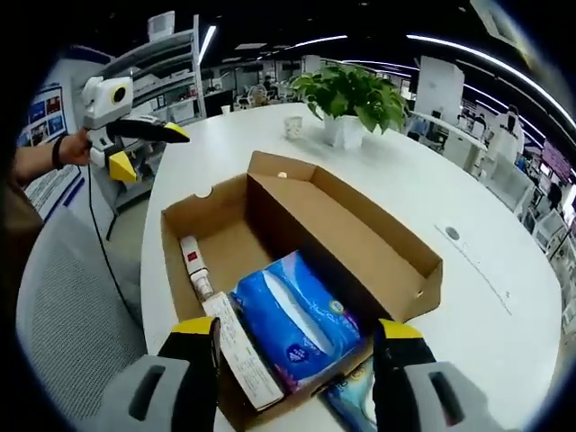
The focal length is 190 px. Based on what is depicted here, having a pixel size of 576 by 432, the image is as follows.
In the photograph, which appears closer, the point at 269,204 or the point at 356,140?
the point at 269,204

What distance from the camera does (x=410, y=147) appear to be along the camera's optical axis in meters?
0.704

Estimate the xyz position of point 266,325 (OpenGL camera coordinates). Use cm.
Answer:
(-2.7, -8.6, -15.8)

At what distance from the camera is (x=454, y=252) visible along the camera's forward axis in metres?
0.285

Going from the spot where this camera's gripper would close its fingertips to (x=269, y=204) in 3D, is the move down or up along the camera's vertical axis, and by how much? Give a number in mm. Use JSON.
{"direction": "up", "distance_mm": 94}

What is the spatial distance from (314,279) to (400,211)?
286mm

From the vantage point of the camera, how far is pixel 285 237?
0.250 metres

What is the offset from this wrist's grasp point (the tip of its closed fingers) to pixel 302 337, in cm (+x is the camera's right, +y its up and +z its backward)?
(-0.6, -3.6, -1.9)

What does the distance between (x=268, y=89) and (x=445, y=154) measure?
5080mm

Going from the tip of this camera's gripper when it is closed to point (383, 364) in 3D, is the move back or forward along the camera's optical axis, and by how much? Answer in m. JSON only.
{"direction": "back", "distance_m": 0.069}

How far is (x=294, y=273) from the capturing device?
0.665ft

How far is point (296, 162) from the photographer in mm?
341

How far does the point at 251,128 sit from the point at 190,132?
1.395ft

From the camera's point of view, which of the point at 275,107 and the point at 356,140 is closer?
the point at 356,140

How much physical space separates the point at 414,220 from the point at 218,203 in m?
0.384

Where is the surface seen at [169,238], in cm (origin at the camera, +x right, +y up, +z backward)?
(-18.2, -0.8, -22.9)

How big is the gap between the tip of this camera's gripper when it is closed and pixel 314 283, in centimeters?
6.7

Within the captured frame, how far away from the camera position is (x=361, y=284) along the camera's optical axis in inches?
6.20

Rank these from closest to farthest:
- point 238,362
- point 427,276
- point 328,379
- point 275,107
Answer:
1. point 328,379
2. point 238,362
3. point 427,276
4. point 275,107

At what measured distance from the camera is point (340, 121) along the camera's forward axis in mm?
516

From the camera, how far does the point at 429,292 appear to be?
6.25 inches

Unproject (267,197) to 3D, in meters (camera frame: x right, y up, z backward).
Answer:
(-0.040, 0.049, -0.264)

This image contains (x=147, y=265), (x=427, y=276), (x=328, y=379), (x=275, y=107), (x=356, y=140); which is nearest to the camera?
(x=328, y=379)

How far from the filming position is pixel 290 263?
214 millimetres

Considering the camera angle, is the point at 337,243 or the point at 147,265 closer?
the point at 337,243

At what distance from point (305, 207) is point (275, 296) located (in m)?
0.133

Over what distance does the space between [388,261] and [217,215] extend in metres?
0.273
